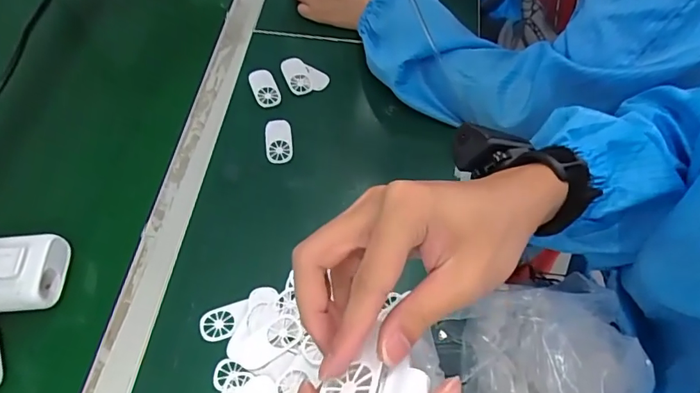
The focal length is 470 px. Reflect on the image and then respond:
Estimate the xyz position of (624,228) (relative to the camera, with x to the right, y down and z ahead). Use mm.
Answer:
(211, 24, 361)

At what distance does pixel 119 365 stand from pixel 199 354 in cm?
6.9

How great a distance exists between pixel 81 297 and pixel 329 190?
278mm

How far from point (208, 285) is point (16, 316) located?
0.176 metres

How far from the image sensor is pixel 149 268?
1.507 feet

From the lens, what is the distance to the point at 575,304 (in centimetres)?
37.0

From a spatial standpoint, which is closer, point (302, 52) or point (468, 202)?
point (468, 202)

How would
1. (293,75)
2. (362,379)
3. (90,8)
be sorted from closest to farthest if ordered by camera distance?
(362,379)
(293,75)
(90,8)

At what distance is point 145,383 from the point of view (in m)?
0.410

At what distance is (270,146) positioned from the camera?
0.534 metres

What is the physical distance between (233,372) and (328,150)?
256mm

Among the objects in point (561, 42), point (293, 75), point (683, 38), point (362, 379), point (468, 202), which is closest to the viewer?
point (362, 379)

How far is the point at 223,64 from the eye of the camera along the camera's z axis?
1.988ft

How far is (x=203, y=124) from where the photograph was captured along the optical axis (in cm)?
55.0

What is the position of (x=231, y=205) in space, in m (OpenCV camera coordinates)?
(-0.126, 0.010, 0.499)

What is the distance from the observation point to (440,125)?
1.804 ft

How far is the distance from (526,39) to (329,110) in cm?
34.8

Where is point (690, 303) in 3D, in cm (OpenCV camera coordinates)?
(20.5, 6.4, 28.3)

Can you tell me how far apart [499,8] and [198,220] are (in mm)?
669

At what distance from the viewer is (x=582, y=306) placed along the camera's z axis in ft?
1.207

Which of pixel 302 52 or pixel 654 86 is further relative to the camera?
pixel 302 52

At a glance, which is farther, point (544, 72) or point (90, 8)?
point (90, 8)

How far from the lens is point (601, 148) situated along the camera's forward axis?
1.043ft
